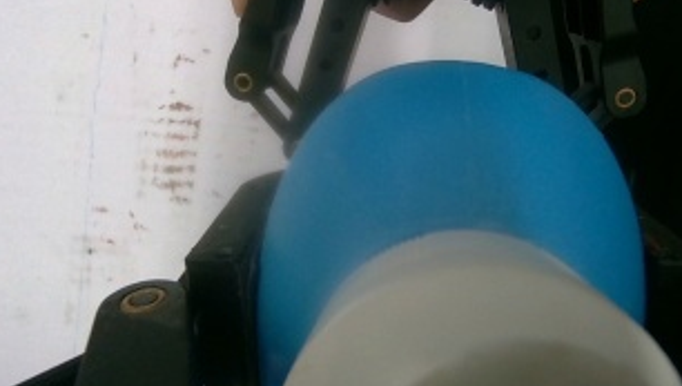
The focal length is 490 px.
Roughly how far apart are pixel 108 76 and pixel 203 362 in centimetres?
32.9

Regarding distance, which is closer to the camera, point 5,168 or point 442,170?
point 442,170

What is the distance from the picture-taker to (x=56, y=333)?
376 mm

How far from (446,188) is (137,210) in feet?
1.106

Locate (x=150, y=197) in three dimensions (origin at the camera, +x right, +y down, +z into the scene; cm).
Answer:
(-13.7, 0.3, 36.0)

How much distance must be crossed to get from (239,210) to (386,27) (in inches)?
10.80

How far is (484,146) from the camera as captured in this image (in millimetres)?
68

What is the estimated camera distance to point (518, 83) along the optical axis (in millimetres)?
73

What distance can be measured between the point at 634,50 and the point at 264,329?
0.333ft

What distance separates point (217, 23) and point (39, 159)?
163mm

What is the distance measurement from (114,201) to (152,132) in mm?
58

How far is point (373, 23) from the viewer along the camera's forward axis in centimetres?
33.4

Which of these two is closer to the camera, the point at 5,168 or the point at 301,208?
the point at 301,208

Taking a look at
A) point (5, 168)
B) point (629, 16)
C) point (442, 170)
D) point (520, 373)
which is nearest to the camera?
point (520, 373)

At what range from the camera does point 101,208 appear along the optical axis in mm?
364

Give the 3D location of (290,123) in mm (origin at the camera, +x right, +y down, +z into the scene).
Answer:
(-13, -19, 132)

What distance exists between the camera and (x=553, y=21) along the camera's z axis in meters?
0.112

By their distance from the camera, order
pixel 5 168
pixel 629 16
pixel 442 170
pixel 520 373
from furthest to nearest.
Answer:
pixel 5 168 → pixel 629 16 → pixel 442 170 → pixel 520 373

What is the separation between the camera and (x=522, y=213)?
63mm

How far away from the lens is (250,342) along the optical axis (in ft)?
0.260

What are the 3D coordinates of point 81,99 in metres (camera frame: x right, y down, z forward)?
(-0.186, -0.068, 0.358)

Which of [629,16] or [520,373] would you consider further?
[629,16]

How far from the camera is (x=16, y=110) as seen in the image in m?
0.362
